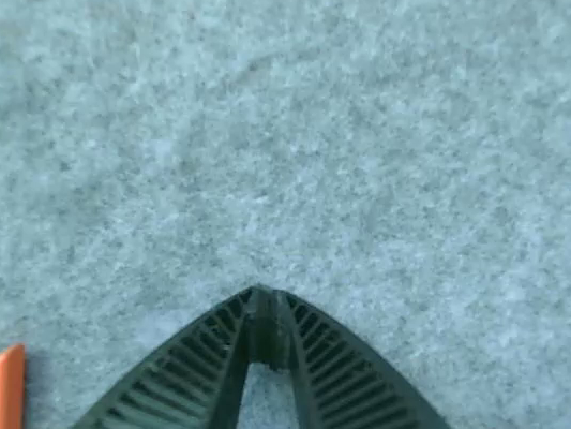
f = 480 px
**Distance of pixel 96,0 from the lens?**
It's about 4.7 inches away.

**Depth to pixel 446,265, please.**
Pixel 446,265 sits about 4.7 inches away.

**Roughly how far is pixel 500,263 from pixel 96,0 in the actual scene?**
Somewhere around 4.6 inches.

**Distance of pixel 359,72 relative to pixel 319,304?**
Roughly 2.3 inches in a straight line.

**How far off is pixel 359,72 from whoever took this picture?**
Estimated at 4.6 inches.

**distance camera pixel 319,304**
The camera is 4.8 inches from pixel 319,304.

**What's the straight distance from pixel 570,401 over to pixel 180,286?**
About 4.0 inches.

